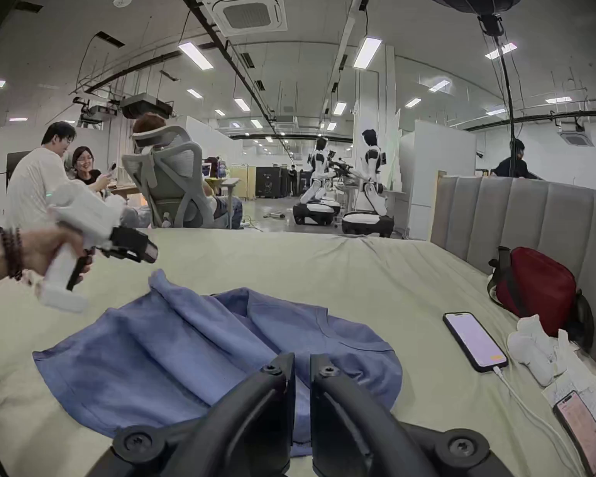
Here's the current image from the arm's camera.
### Say whether the spot at (395, 248) is located less than 20 inches from the camera that shot this. Write 1 for yes and 0 for no.
0

### Along the viewing direction, how far away is the spot at (383, 315)? In inches, please. Round it. Tell me briefly.
Looks like 15 inches.

### Check: the spot at (432, 97) nearer than 100 inches to camera? Write 1 for yes and 0 for no.
0

